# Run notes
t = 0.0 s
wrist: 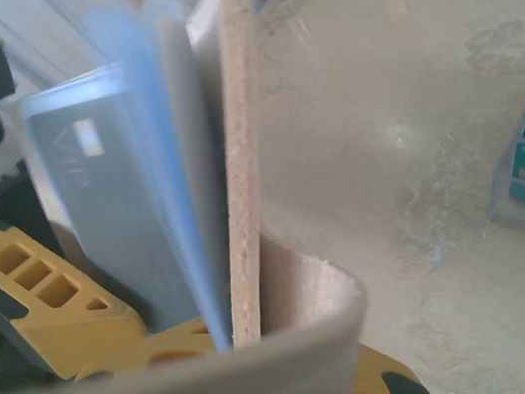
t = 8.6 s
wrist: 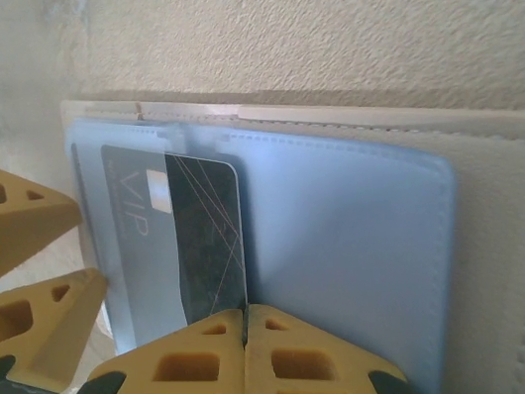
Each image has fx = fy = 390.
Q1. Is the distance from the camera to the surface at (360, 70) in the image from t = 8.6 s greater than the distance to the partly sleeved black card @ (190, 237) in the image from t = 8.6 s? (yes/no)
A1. no

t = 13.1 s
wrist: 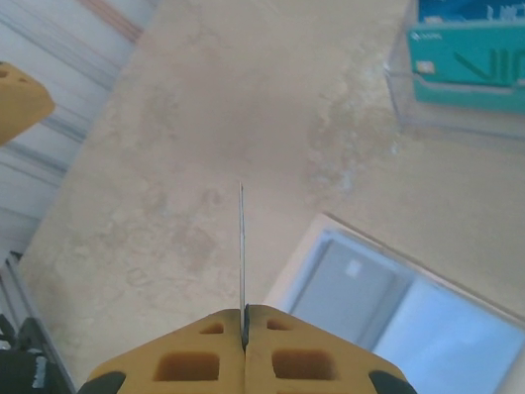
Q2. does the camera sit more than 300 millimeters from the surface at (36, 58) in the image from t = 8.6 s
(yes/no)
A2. no

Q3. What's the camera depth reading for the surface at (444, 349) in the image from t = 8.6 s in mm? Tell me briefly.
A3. Around 69 millimeters.

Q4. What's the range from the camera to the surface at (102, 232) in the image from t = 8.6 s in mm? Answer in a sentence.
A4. The camera is 142 millimeters from the surface at (102, 232) in the image from t = 8.6 s.

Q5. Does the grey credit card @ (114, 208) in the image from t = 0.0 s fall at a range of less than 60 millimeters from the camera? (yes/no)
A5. no

